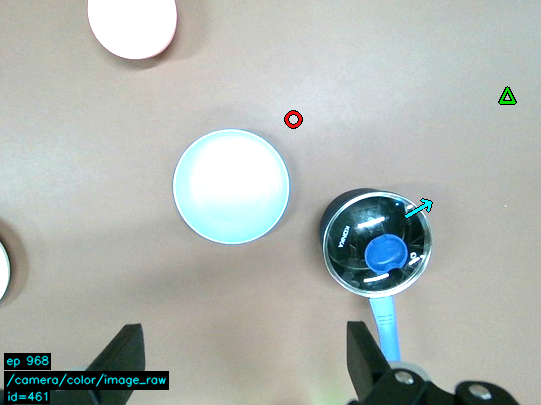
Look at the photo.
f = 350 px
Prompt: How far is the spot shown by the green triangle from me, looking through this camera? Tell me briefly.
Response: Depth: 0.585 m.

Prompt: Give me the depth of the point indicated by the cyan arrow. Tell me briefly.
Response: Roughly 0.617 m.

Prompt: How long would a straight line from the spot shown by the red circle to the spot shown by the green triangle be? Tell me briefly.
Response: 0.366 m

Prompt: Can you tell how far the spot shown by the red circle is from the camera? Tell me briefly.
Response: Close to 0.600 m.

